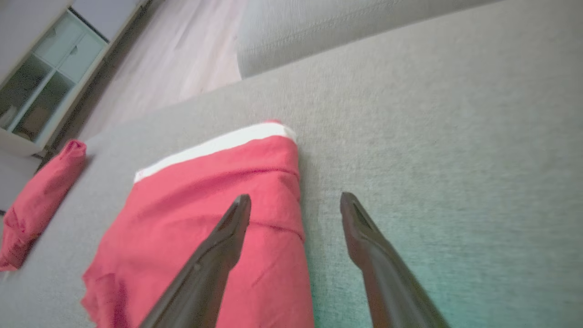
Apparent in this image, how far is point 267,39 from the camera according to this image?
0.386 metres

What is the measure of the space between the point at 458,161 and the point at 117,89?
222.2 centimetres

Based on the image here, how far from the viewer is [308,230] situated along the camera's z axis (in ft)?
0.498

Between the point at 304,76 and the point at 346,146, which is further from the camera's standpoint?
the point at 304,76

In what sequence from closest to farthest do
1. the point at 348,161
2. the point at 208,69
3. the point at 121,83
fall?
the point at 348,161
the point at 208,69
the point at 121,83

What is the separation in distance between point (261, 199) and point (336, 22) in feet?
1.110

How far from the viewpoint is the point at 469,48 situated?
16.9 cm

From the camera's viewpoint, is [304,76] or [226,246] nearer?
[226,246]

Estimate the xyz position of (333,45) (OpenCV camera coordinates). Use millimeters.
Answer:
(66, -218, 355)

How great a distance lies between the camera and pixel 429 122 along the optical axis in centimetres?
15.2

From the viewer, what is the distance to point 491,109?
0.457ft

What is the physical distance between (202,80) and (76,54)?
4.259 feet

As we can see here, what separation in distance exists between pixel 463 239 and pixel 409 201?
0.033 m

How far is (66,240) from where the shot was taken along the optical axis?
29.7cm

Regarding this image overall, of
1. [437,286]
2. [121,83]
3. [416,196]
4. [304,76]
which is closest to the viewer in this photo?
[437,286]

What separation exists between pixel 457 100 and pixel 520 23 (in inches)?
3.77

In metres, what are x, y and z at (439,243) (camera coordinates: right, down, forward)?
(0.079, 0.033, 0.120)

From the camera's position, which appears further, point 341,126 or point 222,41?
point 222,41

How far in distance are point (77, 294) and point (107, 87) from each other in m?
2.237

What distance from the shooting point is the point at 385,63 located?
0.645ft

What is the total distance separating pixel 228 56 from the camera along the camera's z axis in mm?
1138

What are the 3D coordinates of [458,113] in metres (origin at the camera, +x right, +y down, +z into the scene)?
(0.111, -0.046, 0.146)

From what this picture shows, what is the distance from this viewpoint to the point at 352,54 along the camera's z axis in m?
0.221
